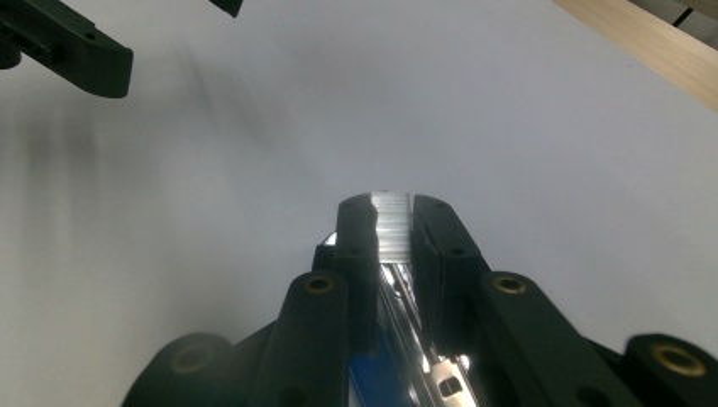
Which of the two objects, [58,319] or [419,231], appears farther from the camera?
[58,319]

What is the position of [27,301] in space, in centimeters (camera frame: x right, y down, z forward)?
(-15.3, 4.5, 16.9)

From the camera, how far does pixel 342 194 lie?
19.8 centimetres

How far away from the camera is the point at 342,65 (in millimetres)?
267

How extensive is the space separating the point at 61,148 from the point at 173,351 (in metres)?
0.237

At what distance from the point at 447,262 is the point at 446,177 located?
137 mm

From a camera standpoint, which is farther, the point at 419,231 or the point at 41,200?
the point at 41,200

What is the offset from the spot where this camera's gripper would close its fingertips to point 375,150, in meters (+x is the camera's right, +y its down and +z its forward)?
(0.001, -0.038, 0.104)

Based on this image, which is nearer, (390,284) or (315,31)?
(390,284)

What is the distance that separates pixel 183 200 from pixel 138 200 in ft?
0.085

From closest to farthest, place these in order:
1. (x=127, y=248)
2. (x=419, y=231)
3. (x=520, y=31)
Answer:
(x=419, y=231)
(x=127, y=248)
(x=520, y=31)

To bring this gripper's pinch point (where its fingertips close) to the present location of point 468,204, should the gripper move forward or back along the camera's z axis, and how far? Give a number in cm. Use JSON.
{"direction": "forward", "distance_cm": 7.9}

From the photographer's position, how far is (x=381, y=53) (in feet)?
0.903

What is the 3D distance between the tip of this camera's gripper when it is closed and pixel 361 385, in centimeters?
5.2

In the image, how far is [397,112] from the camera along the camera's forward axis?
235mm

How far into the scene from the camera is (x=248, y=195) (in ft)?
0.657

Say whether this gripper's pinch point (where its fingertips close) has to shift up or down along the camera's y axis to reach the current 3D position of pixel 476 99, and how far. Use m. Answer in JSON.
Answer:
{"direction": "up", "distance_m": 0.074}

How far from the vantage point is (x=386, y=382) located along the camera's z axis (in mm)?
108

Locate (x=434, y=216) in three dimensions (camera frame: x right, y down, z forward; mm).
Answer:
(19, 3, 90)

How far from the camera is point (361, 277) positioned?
0.076 meters

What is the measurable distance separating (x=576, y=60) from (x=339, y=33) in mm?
177

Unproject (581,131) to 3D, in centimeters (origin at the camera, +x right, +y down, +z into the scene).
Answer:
(13.4, -4.3, 21.9)

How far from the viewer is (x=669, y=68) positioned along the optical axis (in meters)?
0.281

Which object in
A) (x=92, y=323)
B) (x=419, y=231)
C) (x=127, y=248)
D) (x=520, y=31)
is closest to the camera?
(x=419, y=231)

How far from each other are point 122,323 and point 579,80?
30.0cm

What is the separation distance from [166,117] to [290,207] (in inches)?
4.59

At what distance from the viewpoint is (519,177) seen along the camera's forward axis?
20.1 cm
